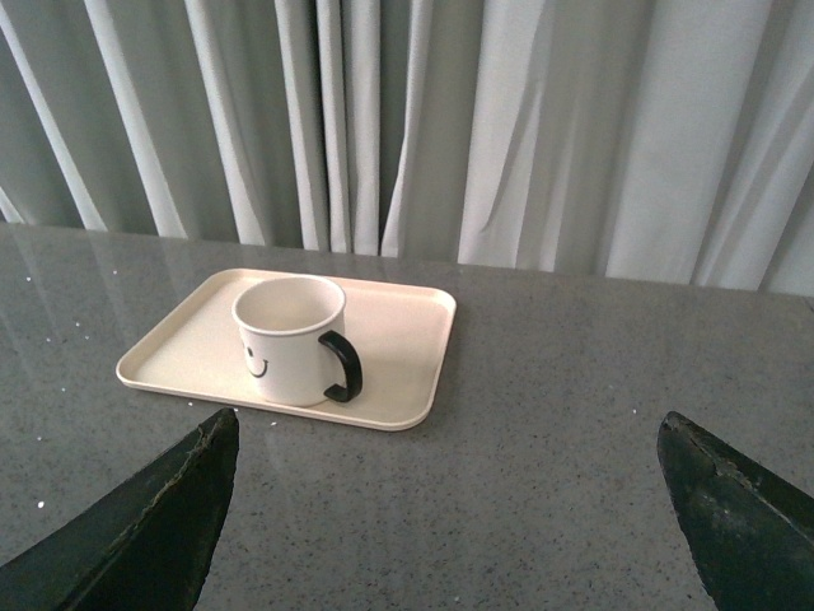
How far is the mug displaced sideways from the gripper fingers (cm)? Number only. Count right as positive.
-9.5
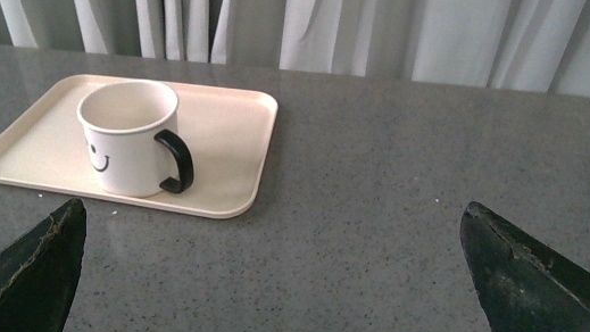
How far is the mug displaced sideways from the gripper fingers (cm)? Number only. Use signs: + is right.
-12.0
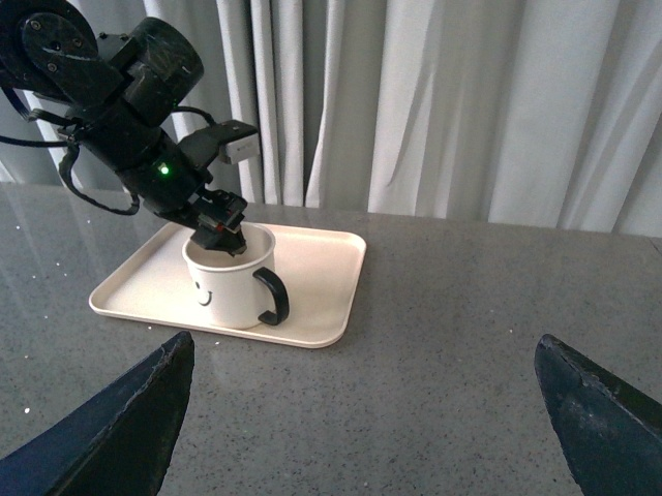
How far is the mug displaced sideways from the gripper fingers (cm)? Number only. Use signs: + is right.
-9.8
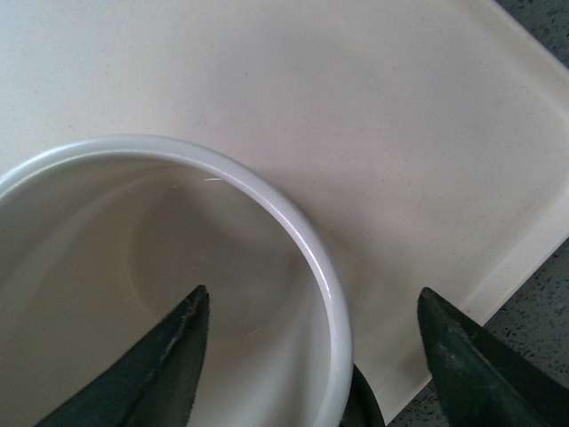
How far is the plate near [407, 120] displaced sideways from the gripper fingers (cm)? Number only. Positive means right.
4.5
